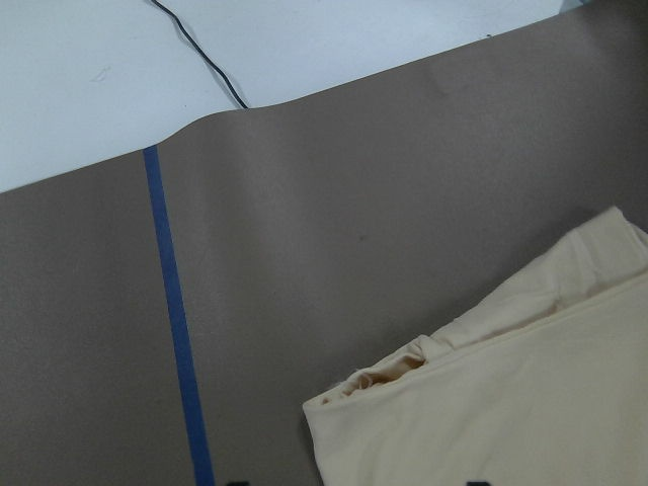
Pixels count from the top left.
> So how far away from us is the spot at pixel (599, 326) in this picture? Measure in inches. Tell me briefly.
I'd say 9.7 in.
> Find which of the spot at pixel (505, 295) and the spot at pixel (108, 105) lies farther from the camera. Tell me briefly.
My answer is the spot at pixel (108, 105).
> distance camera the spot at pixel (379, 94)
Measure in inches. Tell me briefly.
I'd say 12.6 in.
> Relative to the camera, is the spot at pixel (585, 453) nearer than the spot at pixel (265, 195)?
yes
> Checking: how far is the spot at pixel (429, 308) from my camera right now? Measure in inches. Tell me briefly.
I'd estimate 10.4 in.
